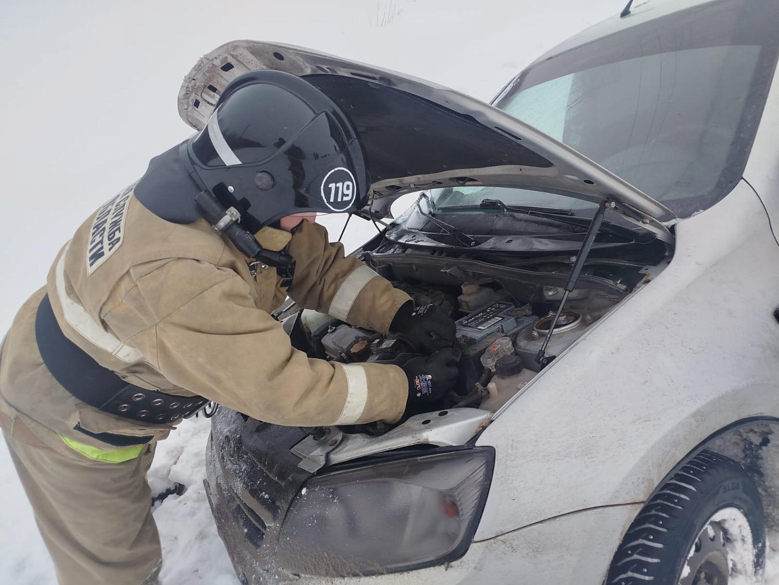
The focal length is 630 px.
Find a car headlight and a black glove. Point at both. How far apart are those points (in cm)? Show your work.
Car headlight: pixel (387, 515), depth ≈ 98.3 cm
Black glove: pixel (425, 327), depth ≈ 131.6 cm
Gap in the image plane ≈ 28.4 cm
Depth gap = 131.6 − 98.3 = 33.3 cm
Straight-line distance = √(gap in the image plane² + depth gap²) = √(28.4² + 33.3²) = 43.8 cm
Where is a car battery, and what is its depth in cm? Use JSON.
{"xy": [487, 321], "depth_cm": 130.6}
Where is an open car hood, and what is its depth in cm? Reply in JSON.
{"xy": [424, 130], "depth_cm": 121.6}
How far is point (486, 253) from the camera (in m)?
1.404
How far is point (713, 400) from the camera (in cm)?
101.6
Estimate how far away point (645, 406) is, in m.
0.976
